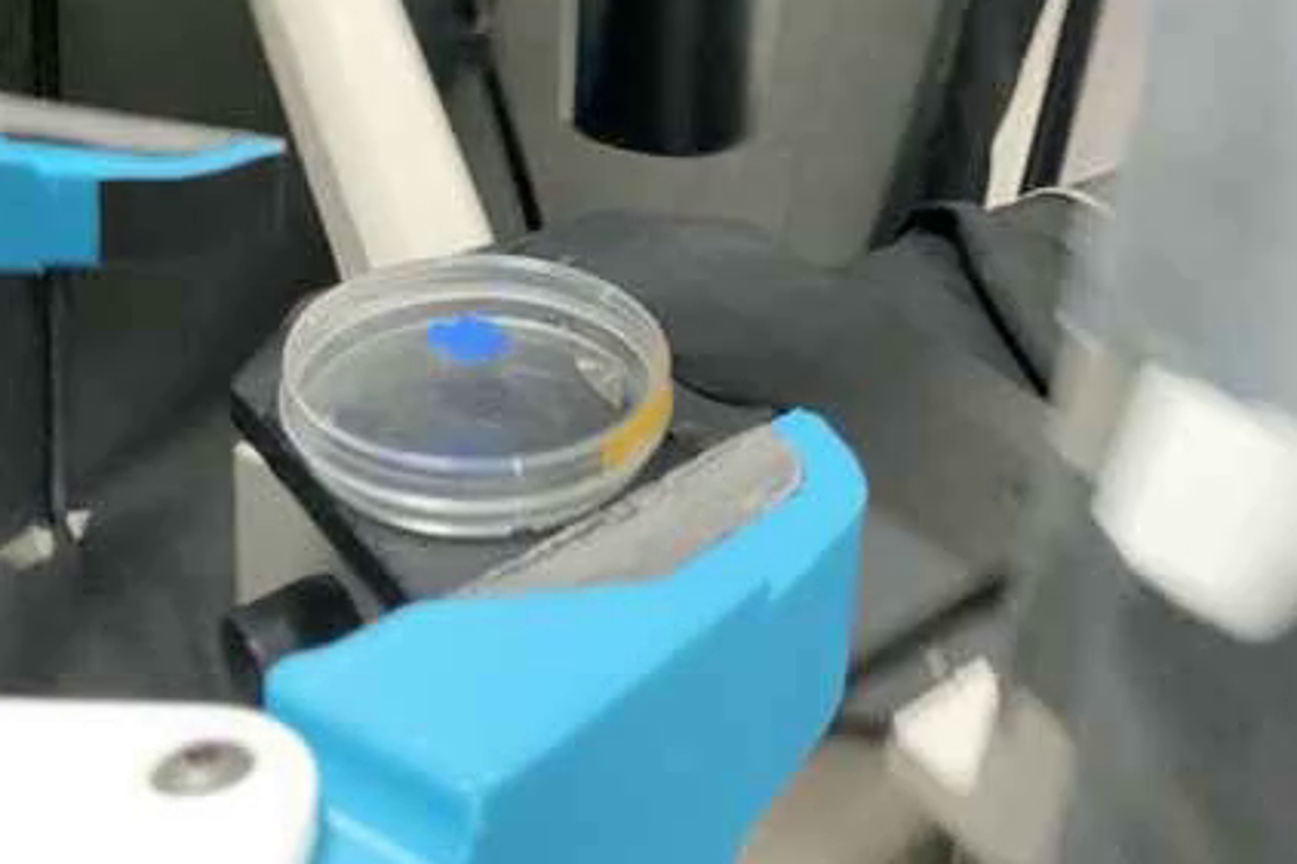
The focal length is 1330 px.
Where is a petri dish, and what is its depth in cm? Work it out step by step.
Position in the image: (477, 395)
Endpoints: (281, 396), (671, 396)
Size in pixels = 671 − 281 = 390 px
Actual size ≈ 8.8 cm
Depth = focal length × actual size / size in pixels = 1330 × 8.8 / 390 = 30.0 cm
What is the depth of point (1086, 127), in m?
1.057
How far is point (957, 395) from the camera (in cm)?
35.1
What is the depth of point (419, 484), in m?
0.280
